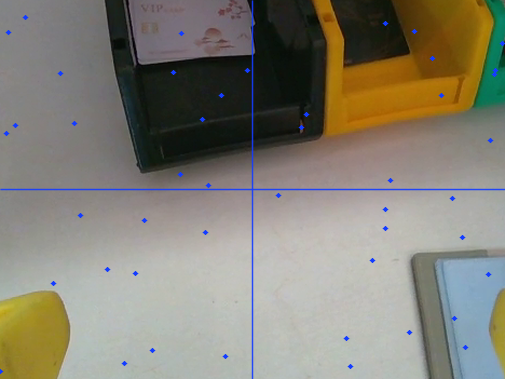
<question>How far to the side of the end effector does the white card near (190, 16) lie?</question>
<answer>That's 65 millimetres left.</answer>
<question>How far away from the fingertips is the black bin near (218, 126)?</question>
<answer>Something like 174 millimetres.</answer>
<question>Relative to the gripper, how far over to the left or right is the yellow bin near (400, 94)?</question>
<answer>Close to 85 millimetres right.</answer>
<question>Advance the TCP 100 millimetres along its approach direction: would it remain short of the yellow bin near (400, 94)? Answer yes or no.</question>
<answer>Yes.</answer>
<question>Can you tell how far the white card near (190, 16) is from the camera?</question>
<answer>It's roughly 320 millimetres from the lens.</answer>
